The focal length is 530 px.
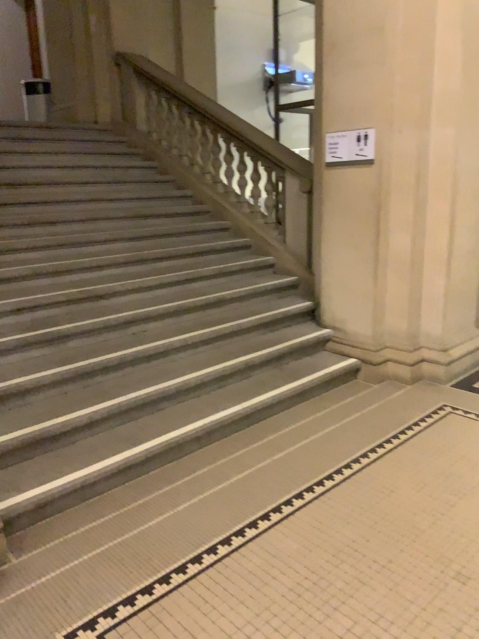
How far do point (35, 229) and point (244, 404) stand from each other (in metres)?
2.31

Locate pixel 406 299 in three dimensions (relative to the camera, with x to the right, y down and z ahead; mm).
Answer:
(1252, -96, 3945)

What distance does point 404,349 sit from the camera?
13.1 ft

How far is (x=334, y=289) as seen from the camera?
420 cm

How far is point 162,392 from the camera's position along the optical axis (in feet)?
10.6

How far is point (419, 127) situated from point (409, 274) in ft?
3.36

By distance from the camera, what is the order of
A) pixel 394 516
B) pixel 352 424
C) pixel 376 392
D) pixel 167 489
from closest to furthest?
pixel 394 516 → pixel 167 489 → pixel 352 424 → pixel 376 392

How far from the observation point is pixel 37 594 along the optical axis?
78.4 inches

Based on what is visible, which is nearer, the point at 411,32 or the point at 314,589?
the point at 314,589

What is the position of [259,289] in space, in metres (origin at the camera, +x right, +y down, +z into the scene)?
(0.18, -0.20, 4.61)

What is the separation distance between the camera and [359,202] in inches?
152

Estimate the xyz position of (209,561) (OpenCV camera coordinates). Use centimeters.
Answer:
(-12, 101, 214)

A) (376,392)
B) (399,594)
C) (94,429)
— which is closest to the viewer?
(399,594)

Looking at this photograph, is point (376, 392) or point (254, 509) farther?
point (376, 392)

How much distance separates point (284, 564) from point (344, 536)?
12.4 inches

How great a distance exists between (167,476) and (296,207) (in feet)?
9.67

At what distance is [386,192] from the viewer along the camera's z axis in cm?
378

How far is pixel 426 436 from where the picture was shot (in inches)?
124

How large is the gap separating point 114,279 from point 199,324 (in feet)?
2.53

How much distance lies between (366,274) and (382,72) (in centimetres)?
139

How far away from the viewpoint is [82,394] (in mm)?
3062

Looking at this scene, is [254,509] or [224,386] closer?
[254,509]

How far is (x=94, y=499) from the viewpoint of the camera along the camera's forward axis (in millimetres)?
2580
